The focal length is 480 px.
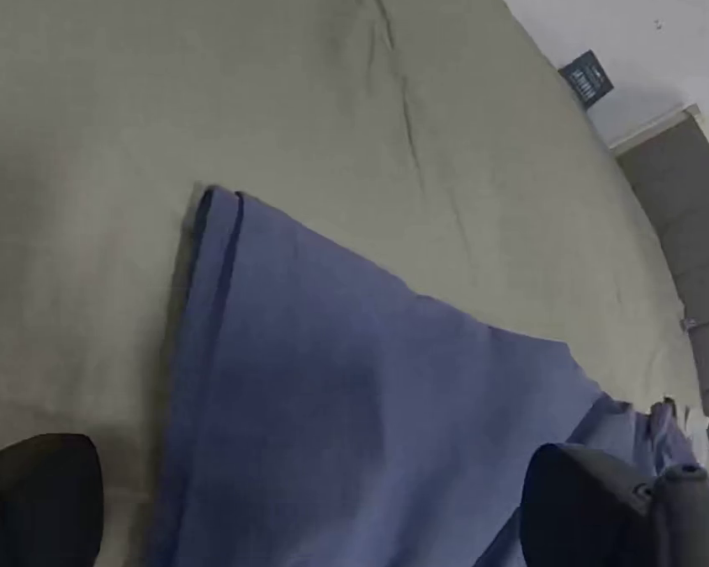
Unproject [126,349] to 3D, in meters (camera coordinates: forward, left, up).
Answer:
(0.118, 0.061, -0.019)

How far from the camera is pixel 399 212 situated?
0.788 feet

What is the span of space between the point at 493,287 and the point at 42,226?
0.835 feet

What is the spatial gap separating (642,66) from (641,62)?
0.017 metres

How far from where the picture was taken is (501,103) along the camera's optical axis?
18.63 inches

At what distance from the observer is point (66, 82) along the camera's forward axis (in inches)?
4.82

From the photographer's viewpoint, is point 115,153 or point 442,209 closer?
point 115,153

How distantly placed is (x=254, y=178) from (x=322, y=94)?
7.8cm

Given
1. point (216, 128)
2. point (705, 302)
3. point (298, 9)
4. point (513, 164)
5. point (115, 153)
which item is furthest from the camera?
point (705, 302)

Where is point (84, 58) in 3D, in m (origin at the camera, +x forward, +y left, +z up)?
(0.130, 0.090, 0.074)

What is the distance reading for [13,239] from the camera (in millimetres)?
101

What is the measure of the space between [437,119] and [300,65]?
0.132m

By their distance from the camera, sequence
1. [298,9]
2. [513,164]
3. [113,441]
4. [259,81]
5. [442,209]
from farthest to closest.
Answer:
[513,164], [442,209], [298,9], [259,81], [113,441]

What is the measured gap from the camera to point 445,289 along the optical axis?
250mm

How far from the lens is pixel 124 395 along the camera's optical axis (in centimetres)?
11.4

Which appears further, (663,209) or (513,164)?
(663,209)

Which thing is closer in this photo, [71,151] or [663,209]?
[71,151]

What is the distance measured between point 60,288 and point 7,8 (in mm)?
98

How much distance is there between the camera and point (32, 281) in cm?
10.2

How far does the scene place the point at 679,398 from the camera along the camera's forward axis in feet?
2.674

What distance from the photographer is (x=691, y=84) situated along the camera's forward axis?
117.2cm

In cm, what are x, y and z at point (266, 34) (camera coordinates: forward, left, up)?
(20.6, 4.1, 11.9)

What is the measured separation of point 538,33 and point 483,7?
53.7 centimetres
